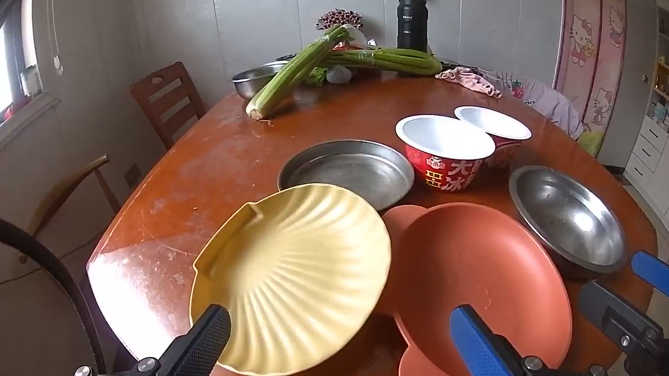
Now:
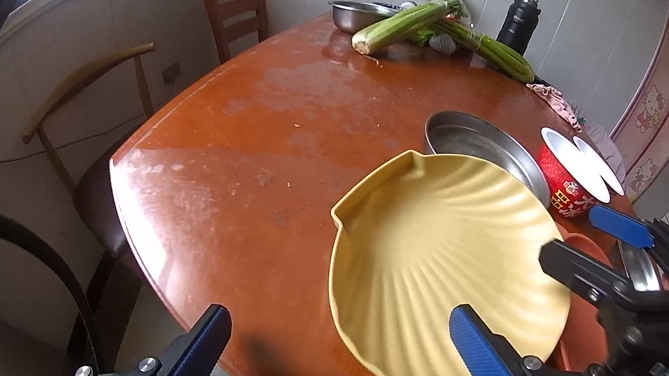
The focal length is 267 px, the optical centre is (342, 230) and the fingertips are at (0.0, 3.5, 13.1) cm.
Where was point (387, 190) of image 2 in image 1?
[238, 238]
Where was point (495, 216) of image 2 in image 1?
[325, 226]
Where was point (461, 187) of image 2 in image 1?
[296, 214]
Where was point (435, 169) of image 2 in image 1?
[271, 209]
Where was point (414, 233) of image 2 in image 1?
[261, 261]
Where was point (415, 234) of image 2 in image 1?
[261, 262]
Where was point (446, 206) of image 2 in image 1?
[286, 233]
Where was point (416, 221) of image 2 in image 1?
[263, 252]
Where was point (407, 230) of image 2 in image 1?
[255, 261]
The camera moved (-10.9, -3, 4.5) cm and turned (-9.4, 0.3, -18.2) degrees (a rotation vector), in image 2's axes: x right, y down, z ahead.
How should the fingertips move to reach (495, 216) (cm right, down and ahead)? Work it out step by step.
In image 1: (325, 226)
Lens distortion: too large to triangulate
Depth by eye ≈ 15.8 cm
Right of the camera ≈ 10.2 cm
Down from the camera ≈ -0.9 cm
Offset = (right, down, depth) − fingertips = (10.2, -0.9, 15.8) − (0.0, 3.5, 13.1) = (10.2, -4.4, 2.7) cm
Between the fingers? no
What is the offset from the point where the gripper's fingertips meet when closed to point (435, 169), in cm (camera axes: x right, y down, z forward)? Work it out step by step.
In image 1: (271, 209)
Lens distortion: small
With the camera's turn undone = (271, 209) rotated by (9.4, -0.3, 18.2) degrees = (285, 142)
Disparity in x = 285 − 435 = -150 px
Pixels from centre = 285 − 342 = -57 px
Depth = (focal length × move right − pixels from centre × move ahead) / disparity = (267 × (-10.9) − (-57) × 4.5) / (-150) = (-2910.3 − (-256.5)) / (-150) = -2653.8 / (-150) = 17.7 cm
Right of the camera ≈ 6.6 cm
Down from the camera ≈ -4.3 cm
Offset = (right, down, depth) − fingertips = (6.6, -4.3, 17.7) − (0.0, 3.5, 13.1) = (6.6, -7.8, 4.6) cm
Between the fingers? no
